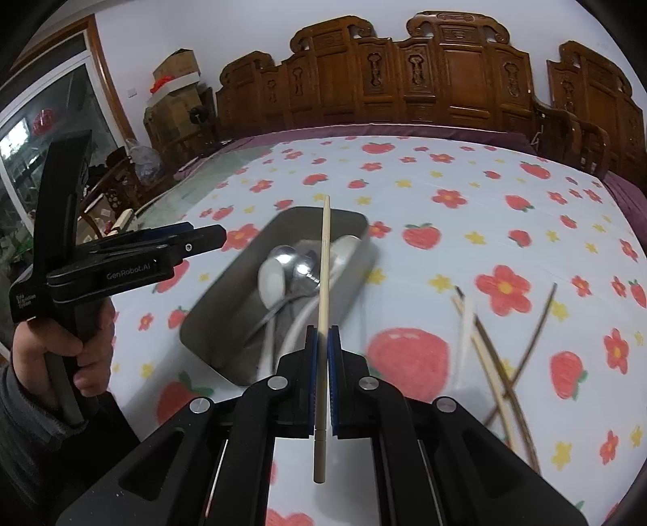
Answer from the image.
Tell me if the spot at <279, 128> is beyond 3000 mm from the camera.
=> No
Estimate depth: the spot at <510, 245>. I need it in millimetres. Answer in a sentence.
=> That's 247 mm.
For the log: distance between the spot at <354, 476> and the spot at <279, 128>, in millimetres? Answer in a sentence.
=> It's about 1719 mm.
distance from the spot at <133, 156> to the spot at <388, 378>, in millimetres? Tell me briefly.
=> Best guess: 2067 mm.
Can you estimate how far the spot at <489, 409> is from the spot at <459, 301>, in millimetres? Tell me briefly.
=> About 112 mm, straight-line.
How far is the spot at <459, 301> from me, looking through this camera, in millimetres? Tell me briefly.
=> About 220 mm from the camera.
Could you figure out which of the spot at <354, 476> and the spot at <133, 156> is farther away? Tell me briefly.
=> The spot at <133, 156>.
